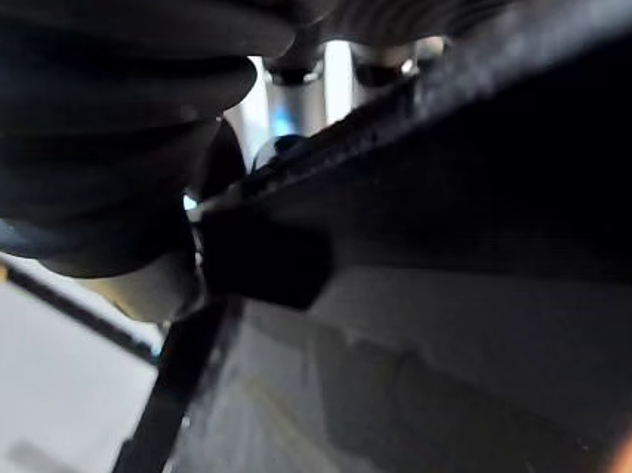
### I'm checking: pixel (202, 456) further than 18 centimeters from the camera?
no

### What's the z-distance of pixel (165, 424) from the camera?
11.4 centimeters

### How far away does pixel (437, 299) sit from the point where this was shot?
7.2 centimeters

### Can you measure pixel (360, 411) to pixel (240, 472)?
3.4 centimeters

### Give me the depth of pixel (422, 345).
7.6 centimeters

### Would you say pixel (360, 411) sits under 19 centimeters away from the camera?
yes

